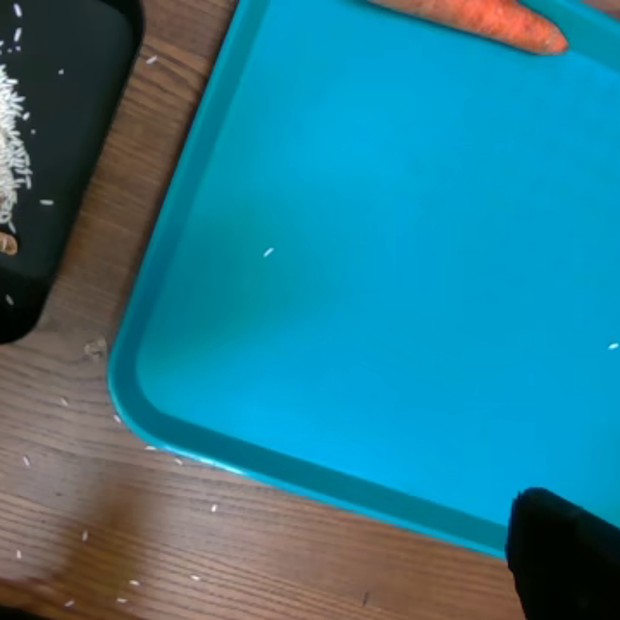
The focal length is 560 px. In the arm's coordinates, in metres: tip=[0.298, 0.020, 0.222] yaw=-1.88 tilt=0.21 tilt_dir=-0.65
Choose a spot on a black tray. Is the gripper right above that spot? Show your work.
Black tray: pixel (83, 33)
Spot straight below the gripper: (214, 269)
Error right in the picture ≈ -0.065 m
Error up in the picture ≈ 0.120 m
Picture right, in the arm's axes = (cos(yaw), sin(yaw)) = (cos(-1.88), sin(-1.88)) = (-0.304, -0.953)
Picture up, in the arm's axes = (-sin(yaw), cos(yaw)) = (0.953, -0.304)
Move = error right · picture right + error up · picture up = -0.065 · (-0.304, -0.953) + 0.120 · (0.953, -0.304) = (0.134, 0.025) m
New position = tip + move = (0.298, 0.020) + (0.134, 0.025) = (0.432, 0.045) m
Distance to move = √(0.134² + 0.025²) = 0.136 m
Lined up (within 0.02 m)? 0.136 ≥ 0.02, so no
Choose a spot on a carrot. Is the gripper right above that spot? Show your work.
Carrot: pixel (536, 40)
Spot straight below the gripper: (214, 269)
Error right in the picture ≈ 0.161 m
Error up in the picture ≈ 0.120 m
Picture right, in the arm's axes = (cos(yaw), sin(yaw)) = (cos(-1.88), sin(-1.88)) = (-0.304, -0.953)
Picture up, in the arm's axes = (-sin(yaw), cos(yaw)) = (0.953, -0.304)
Move = error right · picture right + error up · picture up = 0.161 · (-0.304, -0.953) + 0.120 · (0.953, -0.304) = (0.065, -0.190) m
New position = tip + move = (0.298, 0.020) + (0.065, -0.190) = (0.363, -0.170) m
Distance to move = √(0.065² + (-0.190)²) = 0.201 m
Lined up (within 0.02 m)? 0.201 ≥ 0.02, so no
